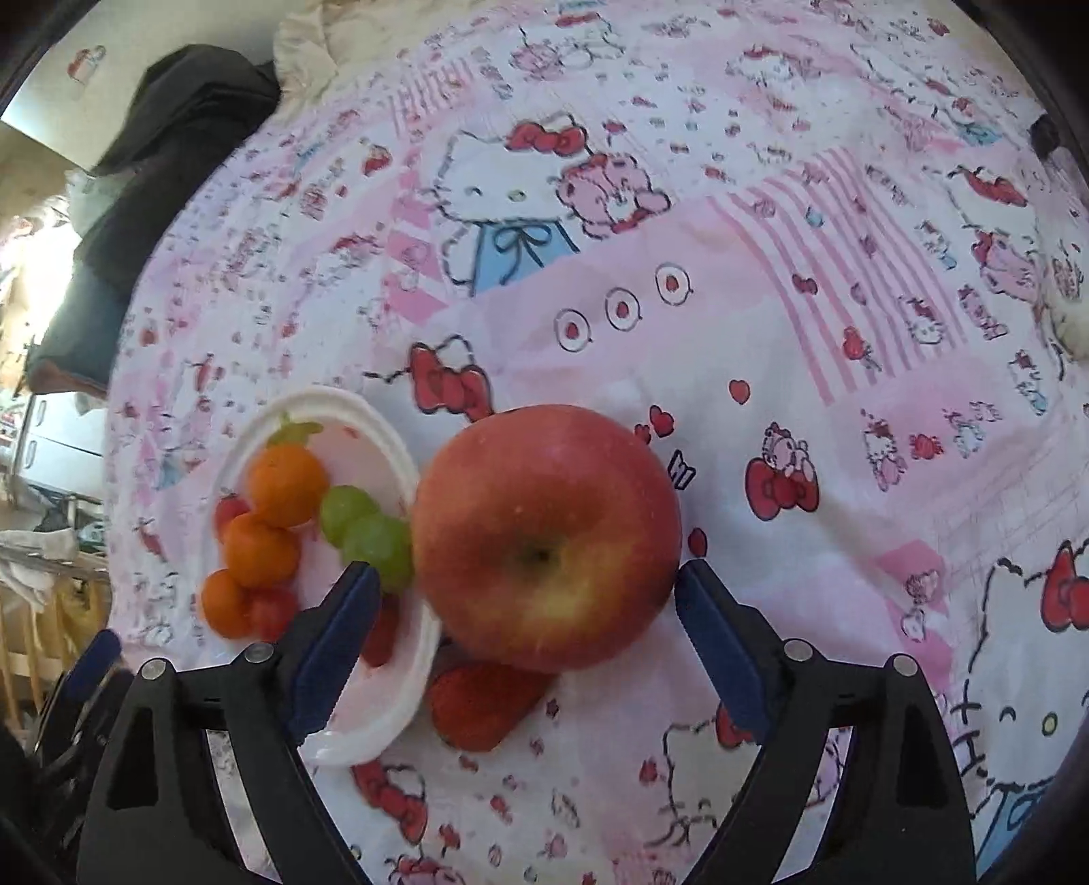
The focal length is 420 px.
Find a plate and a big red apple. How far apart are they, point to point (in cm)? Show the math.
Plate: at (365, 459), depth ≈ 19.1 cm
Big red apple: at (544, 532), depth ≈ 10.0 cm
Offset in the image plane ≈ 8.3 cm
Depth offset = 19.1 − 10.0 = 9.1 cm
Total distance = √(offset in the image plane² + depth offset²) = √(8.3² + 9.1²) = 12.3 cm
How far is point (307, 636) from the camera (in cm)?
7.4
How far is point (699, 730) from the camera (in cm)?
10.7
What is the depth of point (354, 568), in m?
0.102
